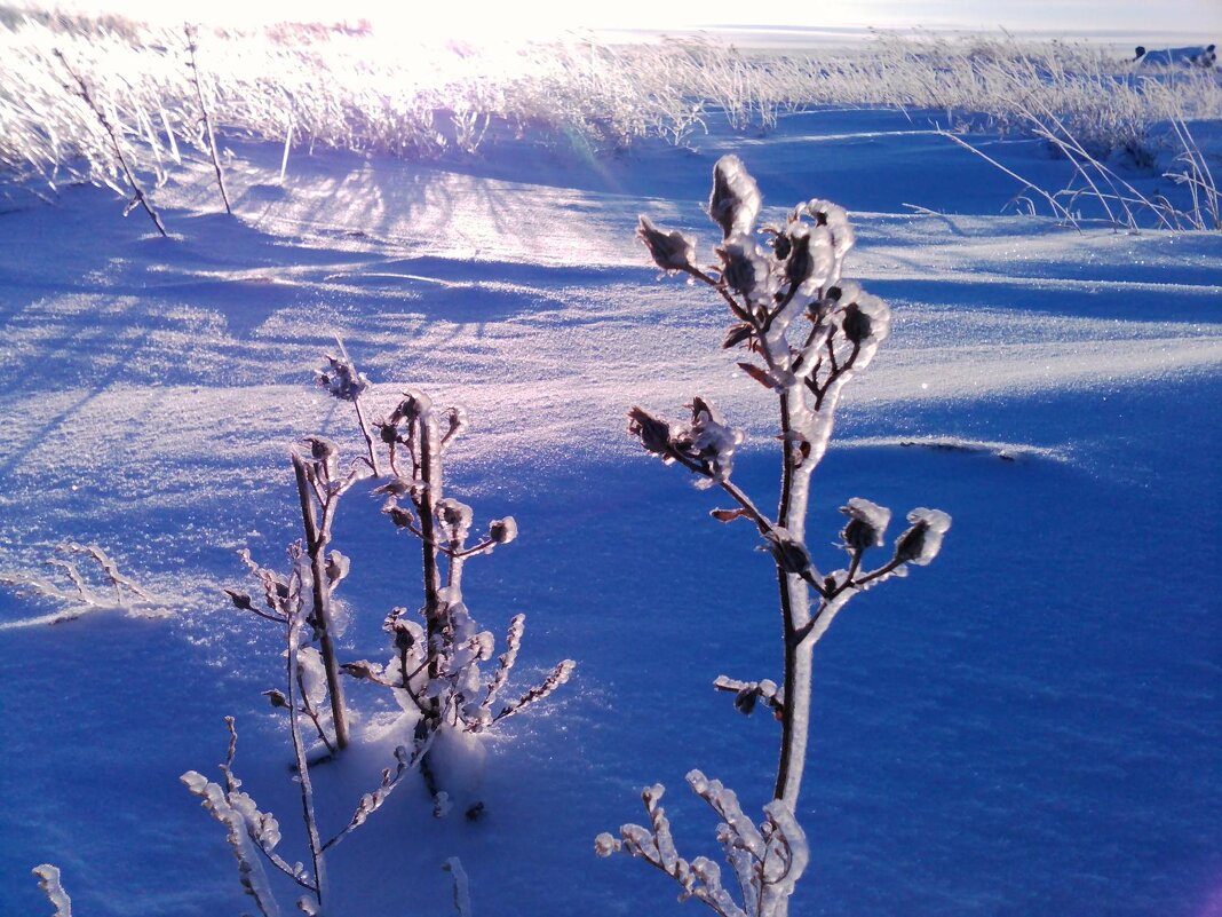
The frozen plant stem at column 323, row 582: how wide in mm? 9 millimetres
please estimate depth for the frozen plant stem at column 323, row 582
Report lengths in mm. 627 millimetres
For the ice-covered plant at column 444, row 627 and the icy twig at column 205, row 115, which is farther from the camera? the icy twig
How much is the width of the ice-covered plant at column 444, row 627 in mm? 143 millimetres
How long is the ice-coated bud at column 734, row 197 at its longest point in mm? 27 millimetres
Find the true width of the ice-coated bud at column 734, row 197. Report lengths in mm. 18 millimetres
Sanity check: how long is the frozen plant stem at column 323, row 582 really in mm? 149 millimetres
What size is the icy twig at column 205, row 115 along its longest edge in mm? 362 millimetres
